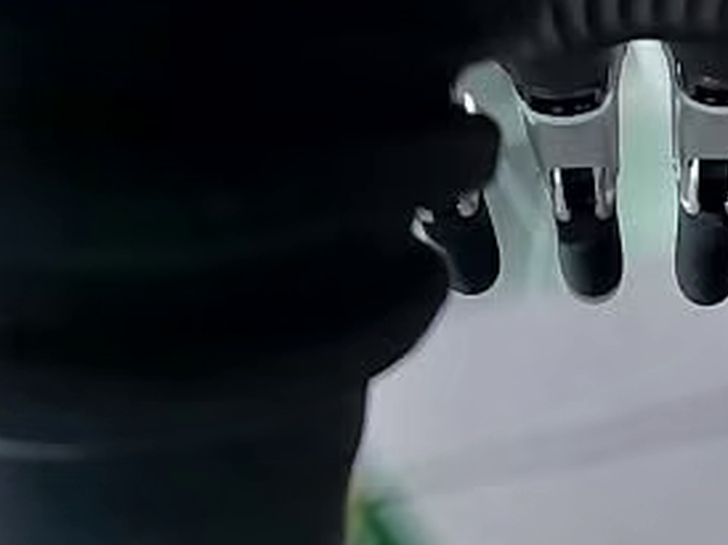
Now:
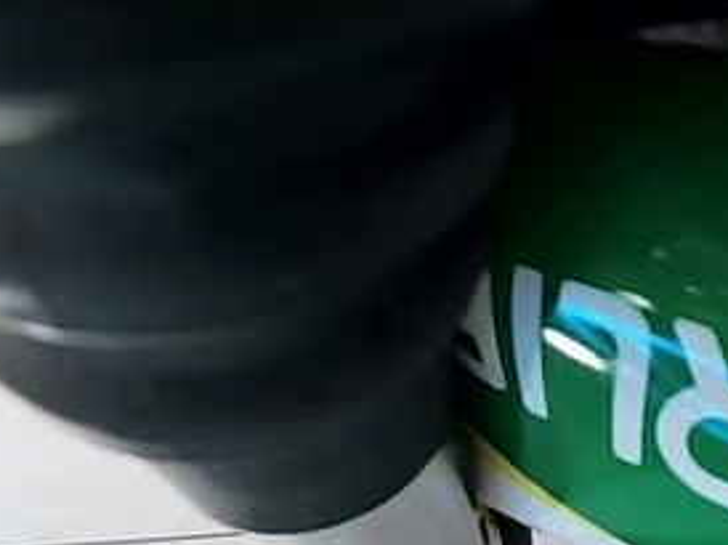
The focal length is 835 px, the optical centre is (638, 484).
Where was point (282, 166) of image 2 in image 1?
on the gripper
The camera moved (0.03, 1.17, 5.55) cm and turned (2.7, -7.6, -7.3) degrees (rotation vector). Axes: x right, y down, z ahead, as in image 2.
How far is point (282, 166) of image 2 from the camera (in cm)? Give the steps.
Match in image 1: it moves with the camera, so can't triangulate
Estimated depth ≈ 5.7 cm
